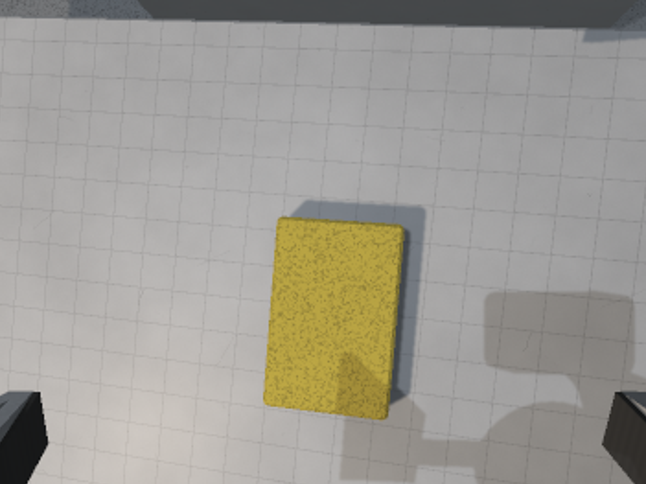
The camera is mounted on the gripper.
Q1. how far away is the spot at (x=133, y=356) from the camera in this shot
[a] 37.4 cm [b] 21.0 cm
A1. [a] 37.4 cm

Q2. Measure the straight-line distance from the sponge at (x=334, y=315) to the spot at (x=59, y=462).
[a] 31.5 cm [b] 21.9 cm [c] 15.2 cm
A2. [b] 21.9 cm

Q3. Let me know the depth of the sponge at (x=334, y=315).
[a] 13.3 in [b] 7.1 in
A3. [a] 13.3 in

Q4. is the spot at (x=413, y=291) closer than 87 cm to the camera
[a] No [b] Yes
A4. [b] Yes

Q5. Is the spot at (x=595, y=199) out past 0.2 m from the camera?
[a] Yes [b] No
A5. [a] Yes

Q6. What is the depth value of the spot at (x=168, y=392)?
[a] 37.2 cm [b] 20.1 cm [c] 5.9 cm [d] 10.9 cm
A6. [a] 37.2 cm

